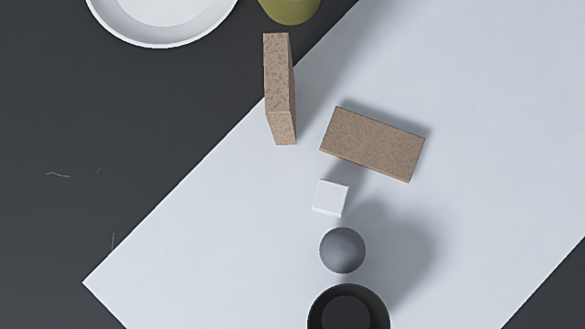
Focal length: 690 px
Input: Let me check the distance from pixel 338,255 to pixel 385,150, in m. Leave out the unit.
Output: 0.106
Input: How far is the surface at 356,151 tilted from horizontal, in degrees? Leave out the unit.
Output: 0
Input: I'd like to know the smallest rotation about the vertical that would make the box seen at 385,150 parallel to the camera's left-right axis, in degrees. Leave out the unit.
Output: 21
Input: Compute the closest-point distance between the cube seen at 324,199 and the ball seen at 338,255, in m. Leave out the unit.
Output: 0.009
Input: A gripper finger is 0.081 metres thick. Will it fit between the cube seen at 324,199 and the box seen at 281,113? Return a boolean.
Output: false
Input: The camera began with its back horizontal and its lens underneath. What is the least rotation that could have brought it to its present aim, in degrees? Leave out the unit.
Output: 9
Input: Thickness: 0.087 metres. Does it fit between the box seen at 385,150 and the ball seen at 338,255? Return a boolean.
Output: false
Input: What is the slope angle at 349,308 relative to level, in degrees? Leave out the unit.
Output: 0
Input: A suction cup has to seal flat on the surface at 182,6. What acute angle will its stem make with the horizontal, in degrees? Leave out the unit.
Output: 90
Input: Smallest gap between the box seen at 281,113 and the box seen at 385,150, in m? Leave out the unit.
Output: 0.021
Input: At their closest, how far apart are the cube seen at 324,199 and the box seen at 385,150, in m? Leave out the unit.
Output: 0.024
